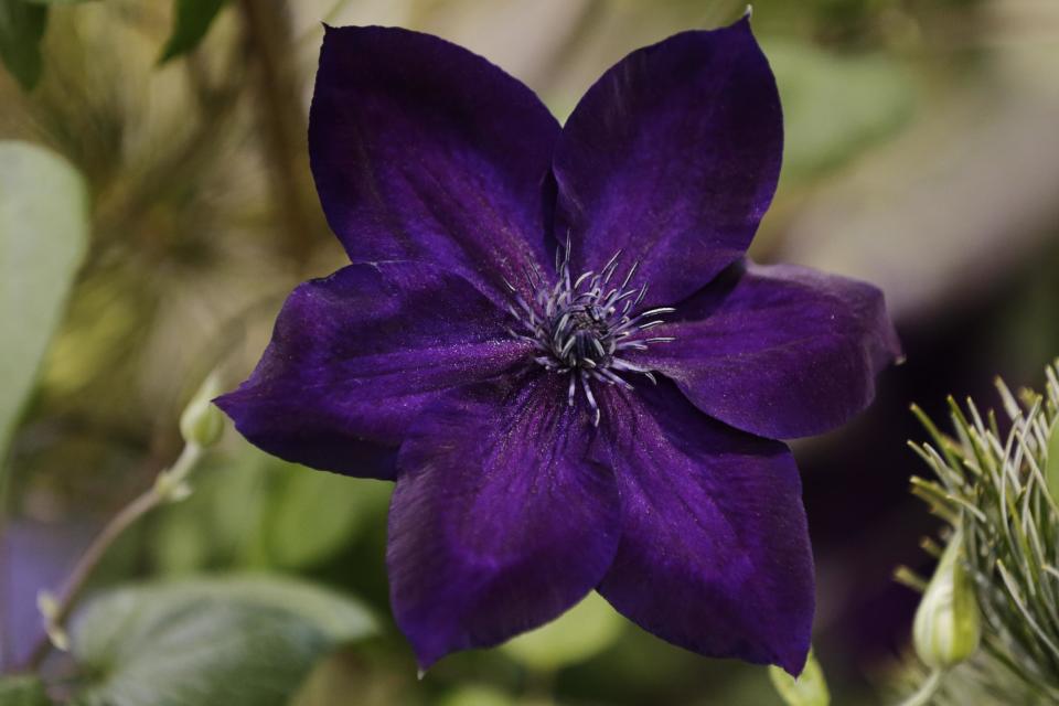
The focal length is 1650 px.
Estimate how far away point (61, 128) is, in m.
0.40
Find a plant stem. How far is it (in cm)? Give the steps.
Pixel: (109, 538)
Opposite edges: (25, 666), (193, 444)
Size in the image = √((193 − 25)² + (666 − 444)²) = 278 px
Real size ≈ 5.1 cm
Distance = focal length × real size ÷ size in the image = 1650 × 5.1 ÷ 278 = 30.3 cm
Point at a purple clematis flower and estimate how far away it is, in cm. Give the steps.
Pixel: (565, 343)
Opposite edges: (383, 29), (785, 669)
Size in the image = √((785 − 383)² + (669 − 29)²) = 756 px
Real size ≈ 11.8 cm
Distance = focal length × real size ÷ size in the image = 1650 × 11.8 ÷ 756 = 25.8 cm
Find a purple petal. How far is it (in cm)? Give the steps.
Pixel: (366, 364)
Opposite edges: (241, 430), (488, 300)
Size in the image = √((488 − 241)² + (430 − 300)²) = 279 px
Real size ≈ 4.2 cm
Distance = focal length × real size ÷ size in the image = 1650 × 4.2 ÷ 279 = 24.8 cm
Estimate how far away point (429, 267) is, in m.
0.26
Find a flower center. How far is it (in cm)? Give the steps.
Pixel: (587, 325)
Opposite edges: (507, 284), (655, 381)
Size in the image = √((655 − 507)² + (381 − 284)²) = 177 px
Real size ≈ 2.9 cm
Distance = focal length × real size ÷ size in the image = 1650 × 2.9 ÷ 177 = 27.0 cm
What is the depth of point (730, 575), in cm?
24.9
